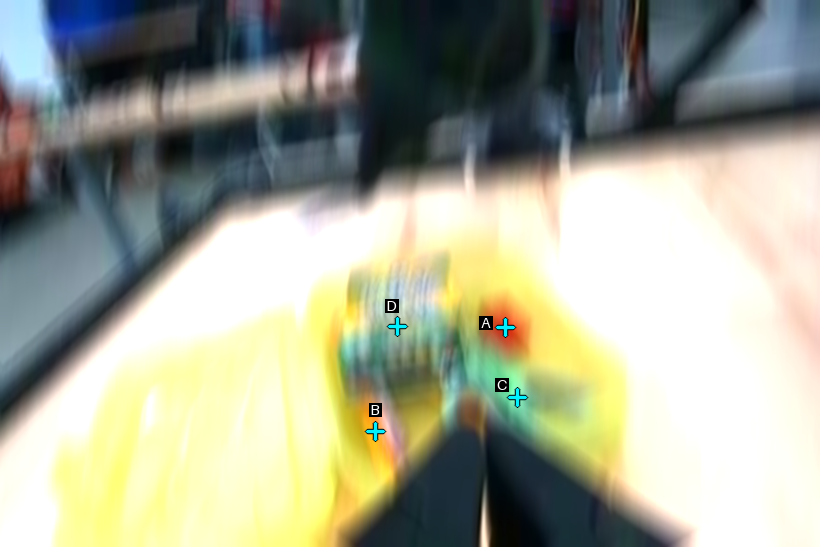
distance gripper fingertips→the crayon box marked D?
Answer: Approximately 9.7in.
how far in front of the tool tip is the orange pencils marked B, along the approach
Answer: Around 7.3in to go.
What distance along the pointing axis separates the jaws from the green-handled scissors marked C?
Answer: 7.6in along the approach axis.
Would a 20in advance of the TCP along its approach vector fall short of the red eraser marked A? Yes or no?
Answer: no
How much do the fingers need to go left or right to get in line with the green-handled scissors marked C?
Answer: Approximately 1.2in right.
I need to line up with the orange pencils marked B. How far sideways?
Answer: 1.6in left.
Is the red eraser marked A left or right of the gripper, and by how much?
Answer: 1.3in right, more or less.
